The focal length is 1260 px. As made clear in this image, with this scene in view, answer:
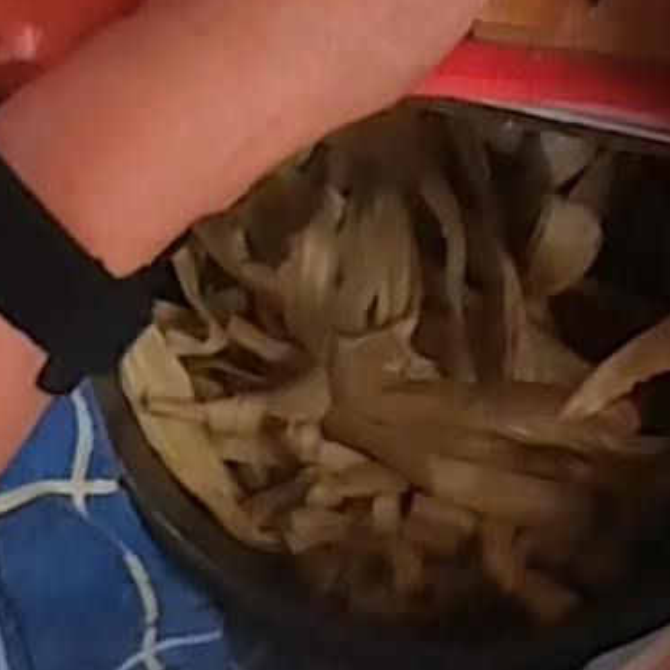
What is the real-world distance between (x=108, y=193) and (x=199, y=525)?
11.83 inches

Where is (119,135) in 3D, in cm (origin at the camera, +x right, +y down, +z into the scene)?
(-4.5, -4.2, 26.8)

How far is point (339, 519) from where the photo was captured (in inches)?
21.33

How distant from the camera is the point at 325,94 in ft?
0.909

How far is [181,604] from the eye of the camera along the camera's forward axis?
450 millimetres

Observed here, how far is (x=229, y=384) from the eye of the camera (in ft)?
1.829

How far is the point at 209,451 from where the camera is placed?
554mm

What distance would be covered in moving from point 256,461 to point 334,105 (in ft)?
1.012

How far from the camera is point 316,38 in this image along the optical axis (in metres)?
0.272

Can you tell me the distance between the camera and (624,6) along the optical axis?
338mm

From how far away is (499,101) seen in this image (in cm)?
35.3

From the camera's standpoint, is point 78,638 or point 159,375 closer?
point 78,638

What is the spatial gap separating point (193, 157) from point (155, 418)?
0.280m

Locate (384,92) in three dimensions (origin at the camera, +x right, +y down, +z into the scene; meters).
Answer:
(0.011, -0.055, 0.283)

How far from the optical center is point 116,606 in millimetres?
431

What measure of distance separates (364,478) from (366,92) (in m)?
0.280

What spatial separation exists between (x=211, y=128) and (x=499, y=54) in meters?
0.114

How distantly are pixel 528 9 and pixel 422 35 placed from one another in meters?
0.069

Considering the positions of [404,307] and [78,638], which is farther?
[404,307]

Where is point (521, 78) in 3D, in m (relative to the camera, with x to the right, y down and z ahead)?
(0.053, -0.073, 0.352)
